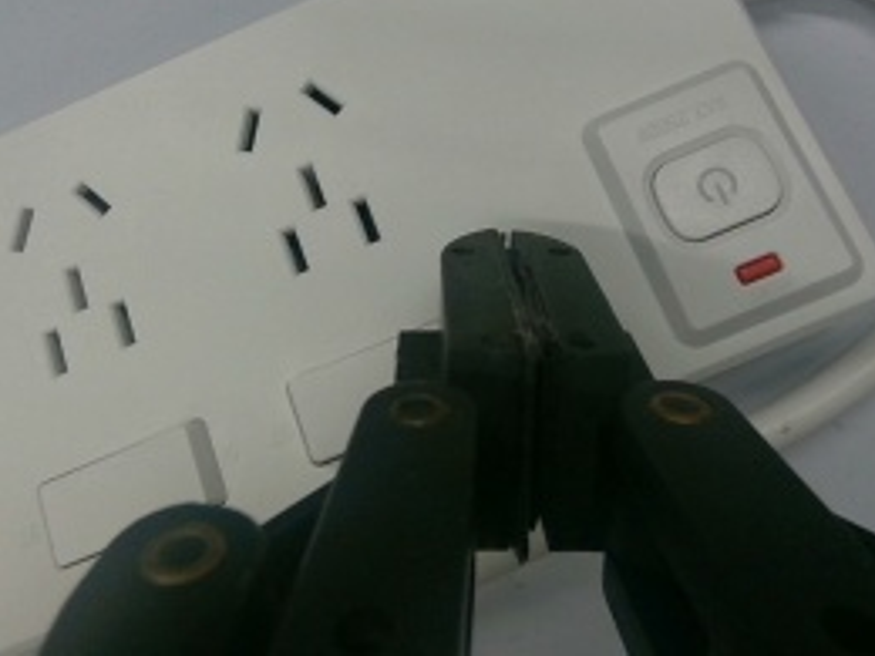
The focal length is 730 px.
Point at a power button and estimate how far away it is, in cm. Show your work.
Pixel: (715, 186)
Opposite edges: (662, 208), (771, 165)
Span in the image = √((771 - 662)² + (208 - 165)²) = 117 px
Actual span ≈ 1.7 cm
Depth = focal length · actual span / span in the image = 730 · 1.7 / 117 = 10.6 cm
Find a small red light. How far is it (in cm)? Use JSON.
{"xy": [765, 264], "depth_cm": 10.7}
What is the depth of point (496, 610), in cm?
12.6
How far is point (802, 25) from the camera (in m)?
0.141
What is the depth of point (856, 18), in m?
0.139
